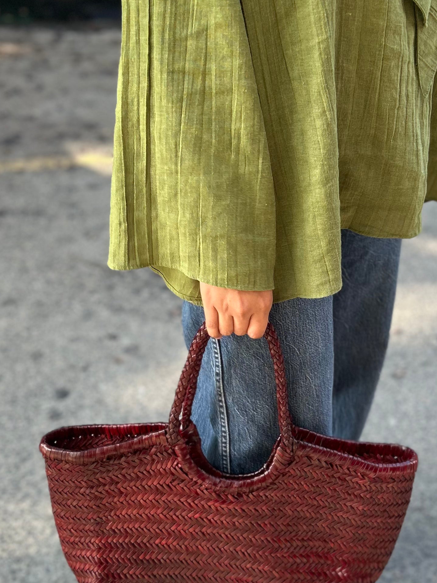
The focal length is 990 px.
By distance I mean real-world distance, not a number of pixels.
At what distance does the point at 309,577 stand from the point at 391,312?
0.50 m

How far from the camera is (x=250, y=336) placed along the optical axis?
137 cm

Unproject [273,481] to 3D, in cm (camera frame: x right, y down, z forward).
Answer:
(8, 28, 144)

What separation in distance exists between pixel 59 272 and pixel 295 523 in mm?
2011

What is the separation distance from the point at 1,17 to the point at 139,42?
4902 mm

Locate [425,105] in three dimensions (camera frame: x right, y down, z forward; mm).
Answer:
(314, -280, 1494)

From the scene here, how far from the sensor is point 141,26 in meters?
1.24

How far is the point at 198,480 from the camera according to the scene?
1434mm

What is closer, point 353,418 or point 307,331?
point 307,331

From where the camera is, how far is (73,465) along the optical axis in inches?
56.2

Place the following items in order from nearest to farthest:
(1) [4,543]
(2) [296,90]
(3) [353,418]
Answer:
1. (2) [296,90]
2. (3) [353,418]
3. (1) [4,543]

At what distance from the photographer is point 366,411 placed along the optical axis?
1.92 meters

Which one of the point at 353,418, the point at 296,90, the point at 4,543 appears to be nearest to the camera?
the point at 296,90

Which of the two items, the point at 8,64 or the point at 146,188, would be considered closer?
the point at 146,188

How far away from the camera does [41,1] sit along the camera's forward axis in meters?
6.18

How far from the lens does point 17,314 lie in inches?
123

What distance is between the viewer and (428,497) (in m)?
2.43

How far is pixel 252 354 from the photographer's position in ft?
4.66

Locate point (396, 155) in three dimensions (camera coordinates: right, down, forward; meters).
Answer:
(0.25, -0.19, 1.41)

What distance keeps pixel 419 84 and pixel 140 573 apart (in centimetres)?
86

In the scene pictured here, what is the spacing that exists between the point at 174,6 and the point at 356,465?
68 centimetres

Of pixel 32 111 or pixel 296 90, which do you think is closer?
pixel 296 90

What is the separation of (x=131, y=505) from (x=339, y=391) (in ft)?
1.79
